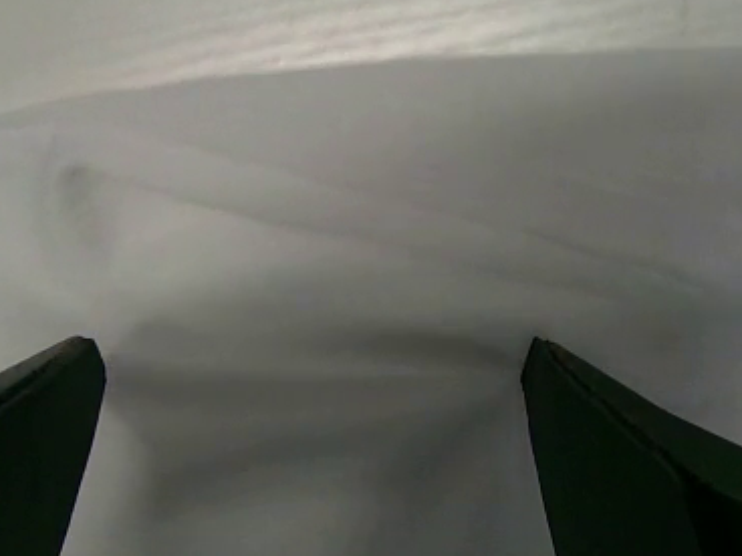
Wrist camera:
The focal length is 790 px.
**Question:** gripper axis vs the white cloth located at (315, 266): inside 20 mm? Answer yes or no.
**Answer:** yes

**Question:** How far away along the pointing direction is the white cloth located at (315, 266) from the gripper fingertips? Measure in mm. Tell me briefly.
**Answer:** Roughly 18 mm ahead of the tips.

